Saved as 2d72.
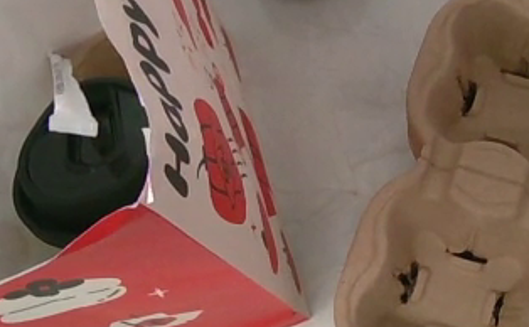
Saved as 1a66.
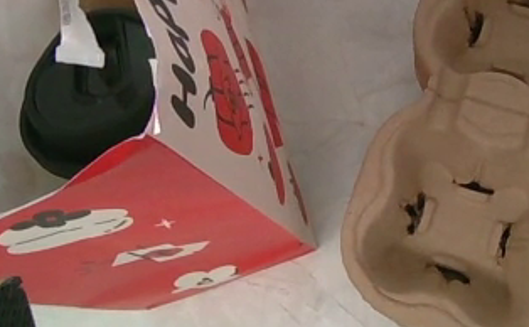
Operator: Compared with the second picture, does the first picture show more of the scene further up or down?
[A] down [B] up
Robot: [B]
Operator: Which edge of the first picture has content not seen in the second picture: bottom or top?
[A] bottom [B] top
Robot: [B]
